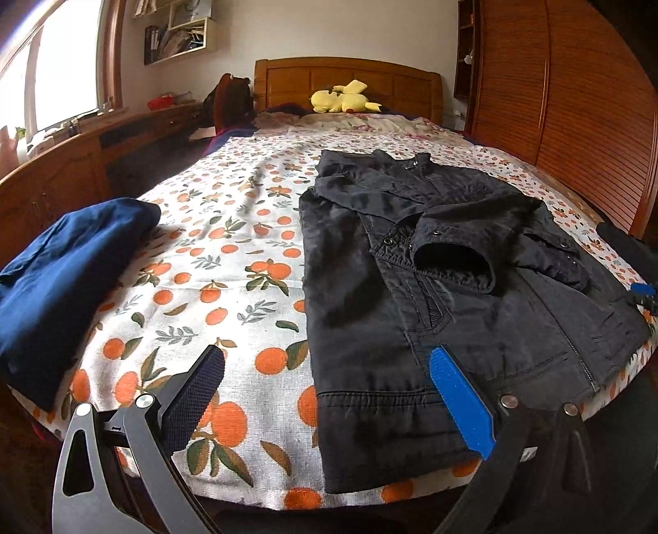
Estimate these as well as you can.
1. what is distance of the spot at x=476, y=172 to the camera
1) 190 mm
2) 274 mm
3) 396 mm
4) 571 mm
4)
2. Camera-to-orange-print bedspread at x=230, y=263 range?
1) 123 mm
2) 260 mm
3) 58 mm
2)
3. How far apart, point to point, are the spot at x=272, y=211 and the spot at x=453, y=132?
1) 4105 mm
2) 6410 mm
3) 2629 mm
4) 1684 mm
4)
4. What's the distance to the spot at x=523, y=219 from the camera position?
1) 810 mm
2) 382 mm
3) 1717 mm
2)
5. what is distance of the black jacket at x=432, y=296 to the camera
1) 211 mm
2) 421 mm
1)
